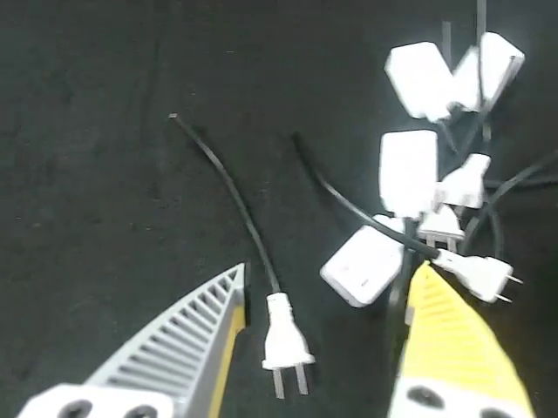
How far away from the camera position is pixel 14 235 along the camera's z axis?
233 millimetres

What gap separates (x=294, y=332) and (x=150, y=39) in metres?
0.220

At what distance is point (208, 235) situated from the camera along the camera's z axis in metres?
0.238

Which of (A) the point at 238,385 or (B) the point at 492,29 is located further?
(B) the point at 492,29

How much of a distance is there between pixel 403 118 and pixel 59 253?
0.763ft

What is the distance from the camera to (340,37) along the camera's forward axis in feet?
0.951

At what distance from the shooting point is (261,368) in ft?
0.707

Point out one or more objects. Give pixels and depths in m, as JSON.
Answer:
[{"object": "white outlet sockets", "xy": [408, 170], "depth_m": 0.234}]

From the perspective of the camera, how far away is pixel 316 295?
9.03 inches

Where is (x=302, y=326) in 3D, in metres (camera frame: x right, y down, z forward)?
(0.019, 0.069, 0.223)

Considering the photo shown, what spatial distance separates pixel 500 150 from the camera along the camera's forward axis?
10.45 inches

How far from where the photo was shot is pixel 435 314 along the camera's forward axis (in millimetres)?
94

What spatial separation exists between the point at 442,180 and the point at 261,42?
157 millimetres

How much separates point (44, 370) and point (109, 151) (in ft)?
0.427

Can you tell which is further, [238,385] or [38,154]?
[38,154]

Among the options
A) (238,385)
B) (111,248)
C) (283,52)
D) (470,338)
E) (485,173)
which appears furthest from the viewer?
(283,52)

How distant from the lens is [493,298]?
0.703 ft

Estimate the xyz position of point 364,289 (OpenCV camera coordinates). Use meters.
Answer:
(0.050, 0.045, 0.213)
